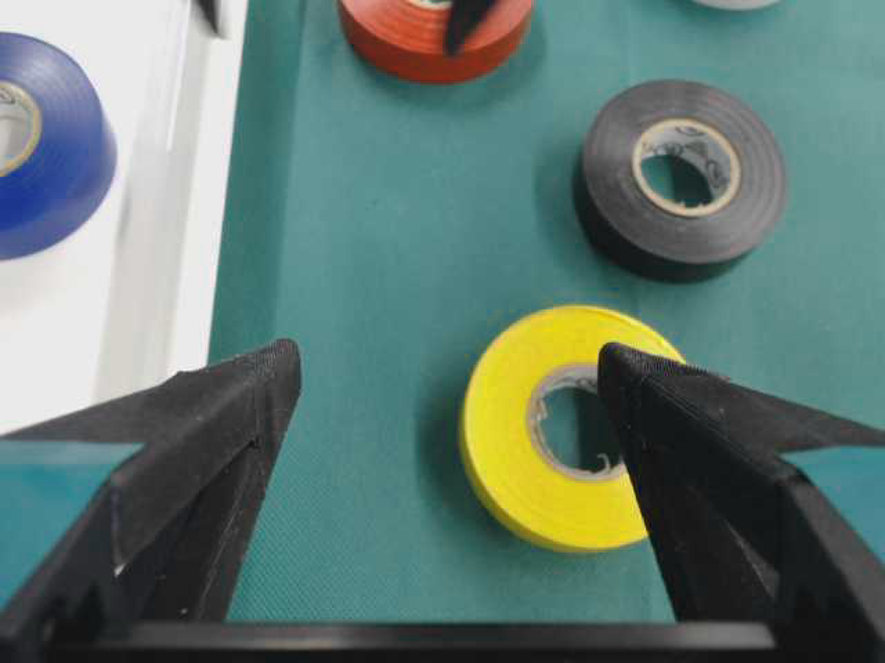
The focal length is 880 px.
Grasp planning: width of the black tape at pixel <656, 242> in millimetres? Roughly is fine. 69 millimeters
